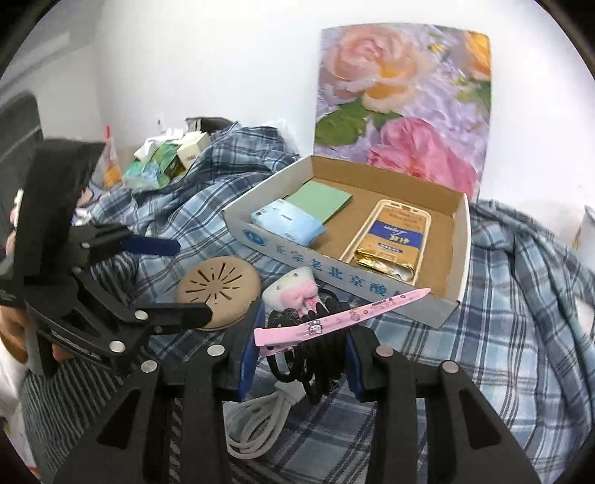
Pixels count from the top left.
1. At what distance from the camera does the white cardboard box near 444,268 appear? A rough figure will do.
0.19 m from the camera.
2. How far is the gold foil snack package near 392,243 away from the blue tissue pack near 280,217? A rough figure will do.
Close to 0.12 m.
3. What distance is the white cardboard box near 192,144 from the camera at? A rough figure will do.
Roughly 0.40 m.
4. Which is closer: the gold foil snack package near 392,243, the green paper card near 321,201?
The gold foil snack package is closer.
